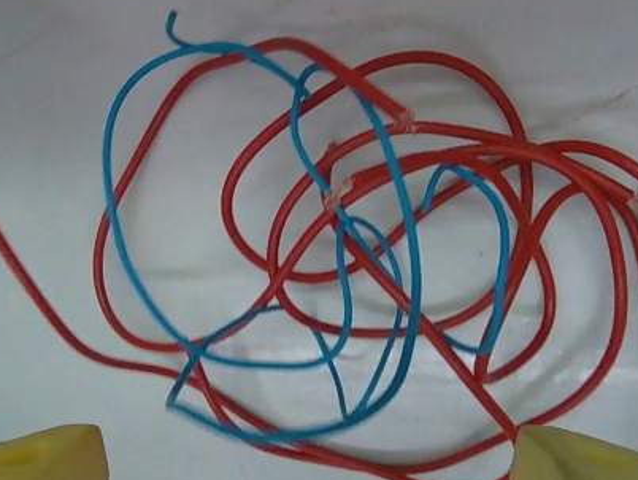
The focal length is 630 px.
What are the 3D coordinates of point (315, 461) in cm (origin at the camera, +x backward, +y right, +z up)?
(-21.6, -0.2, -7.7)

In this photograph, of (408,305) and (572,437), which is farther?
(408,305)

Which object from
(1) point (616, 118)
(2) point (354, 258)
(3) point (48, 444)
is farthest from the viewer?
(2) point (354, 258)

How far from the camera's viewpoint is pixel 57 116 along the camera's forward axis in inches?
8.04

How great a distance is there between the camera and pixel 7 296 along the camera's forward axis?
0.23 m

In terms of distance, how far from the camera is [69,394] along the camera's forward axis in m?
0.24

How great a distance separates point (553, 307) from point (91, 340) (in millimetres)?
159

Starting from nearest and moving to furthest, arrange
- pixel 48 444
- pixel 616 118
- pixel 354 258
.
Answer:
pixel 48 444, pixel 616 118, pixel 354 258

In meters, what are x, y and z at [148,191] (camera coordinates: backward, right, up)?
(-0.204, -0.056, 0.016)

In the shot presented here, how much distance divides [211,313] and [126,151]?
0.199ft

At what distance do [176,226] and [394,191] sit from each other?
2.87 inches

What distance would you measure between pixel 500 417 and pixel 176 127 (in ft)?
0.44

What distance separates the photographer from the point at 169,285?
21.2 centimetres

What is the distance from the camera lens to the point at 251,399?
21.7 centimetres

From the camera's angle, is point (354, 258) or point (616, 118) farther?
point (354, 258)

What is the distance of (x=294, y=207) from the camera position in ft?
0.63

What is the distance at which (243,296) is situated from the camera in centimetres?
20.6

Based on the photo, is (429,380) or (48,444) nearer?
(48,444)

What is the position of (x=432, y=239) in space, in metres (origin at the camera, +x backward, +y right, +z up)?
(-0.186, 0.033, 0.000)

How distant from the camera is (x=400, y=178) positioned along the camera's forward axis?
176mm

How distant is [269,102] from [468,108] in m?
0.06

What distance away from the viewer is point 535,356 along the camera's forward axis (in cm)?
18.8

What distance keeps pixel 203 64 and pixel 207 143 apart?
0.079ft
